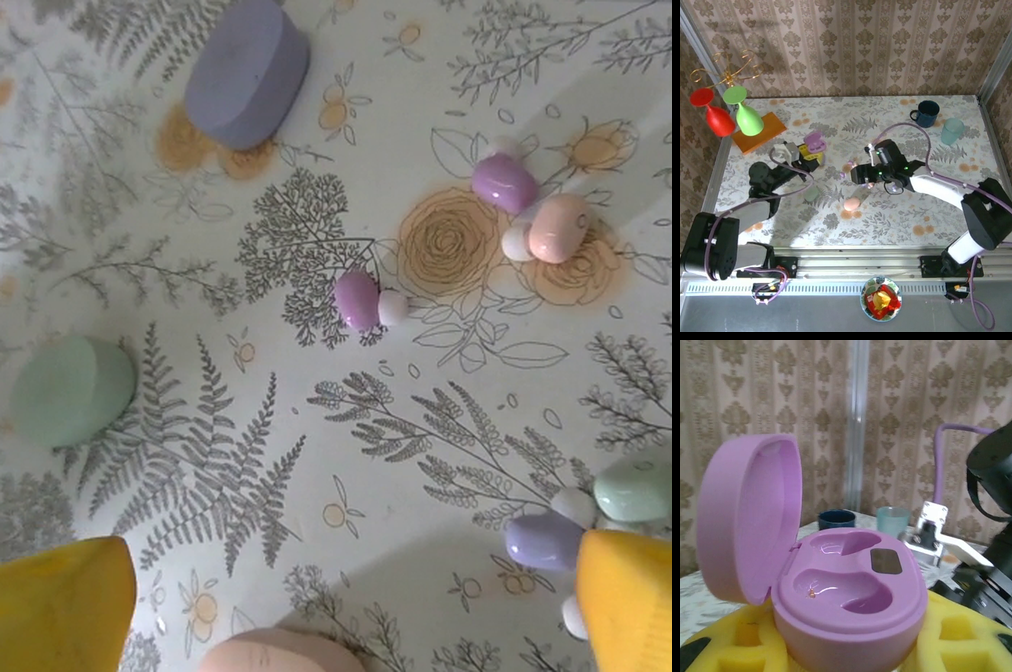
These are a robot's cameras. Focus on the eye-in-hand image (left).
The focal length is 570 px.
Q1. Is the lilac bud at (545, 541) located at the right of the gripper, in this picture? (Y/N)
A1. Y

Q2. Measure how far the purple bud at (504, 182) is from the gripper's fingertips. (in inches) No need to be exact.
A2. 5 in

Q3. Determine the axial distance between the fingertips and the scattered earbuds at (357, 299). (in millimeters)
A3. 115 mm

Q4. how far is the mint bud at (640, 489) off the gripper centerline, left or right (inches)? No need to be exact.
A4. 3 in to the right

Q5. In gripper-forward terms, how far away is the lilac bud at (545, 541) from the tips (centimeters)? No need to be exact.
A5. 5 cm

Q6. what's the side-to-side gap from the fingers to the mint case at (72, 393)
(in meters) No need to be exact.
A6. 0.12 m to the left

